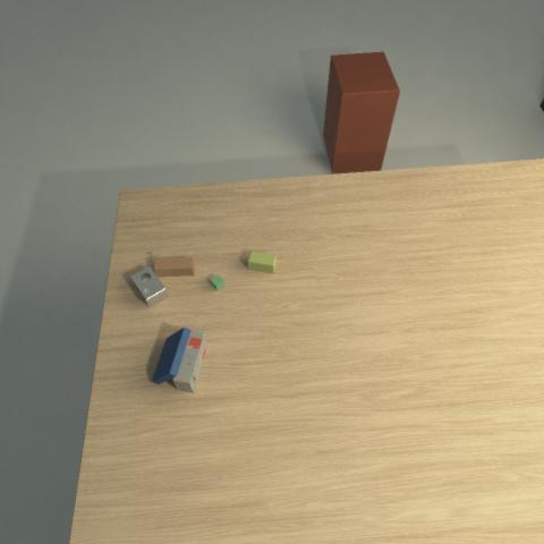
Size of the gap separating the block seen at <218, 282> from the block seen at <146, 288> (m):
0.107 meters
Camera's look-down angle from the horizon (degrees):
55 degrees
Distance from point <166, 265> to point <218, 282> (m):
0.138 meters
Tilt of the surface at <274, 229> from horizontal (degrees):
0 degrees
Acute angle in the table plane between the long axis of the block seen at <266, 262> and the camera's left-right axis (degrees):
12 degrees
